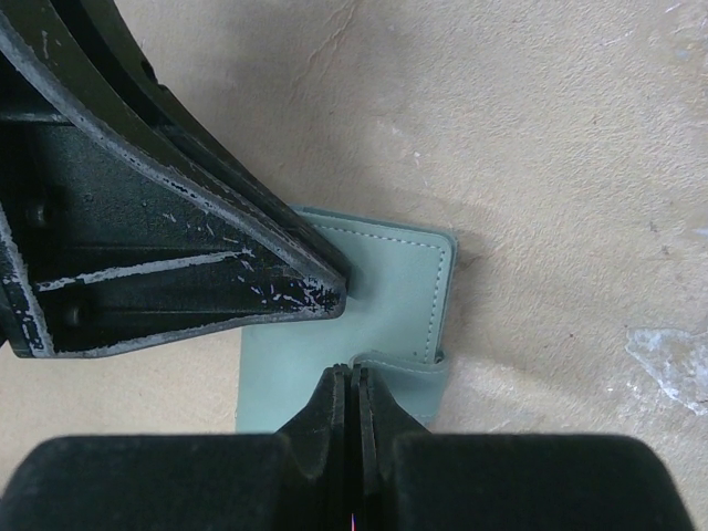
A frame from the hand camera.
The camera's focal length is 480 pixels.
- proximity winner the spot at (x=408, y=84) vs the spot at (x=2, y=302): The spot at (x=2, y=302).
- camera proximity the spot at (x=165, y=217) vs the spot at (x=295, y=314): The spot at (x=165, y=217).
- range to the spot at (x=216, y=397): 220 mm.
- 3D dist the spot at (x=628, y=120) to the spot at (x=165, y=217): 131 mm.
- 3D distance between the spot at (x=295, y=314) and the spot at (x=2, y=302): 73 mm.
